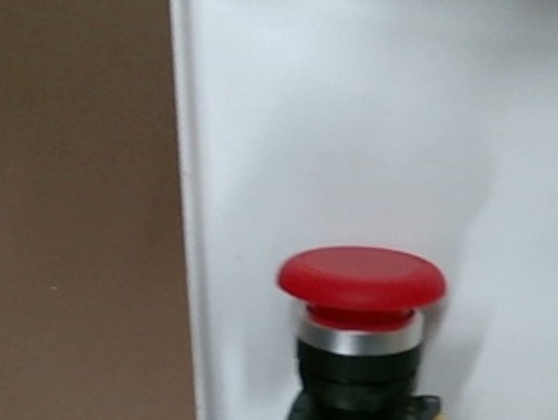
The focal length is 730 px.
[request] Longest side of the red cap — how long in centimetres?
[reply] 3.9 centimeters
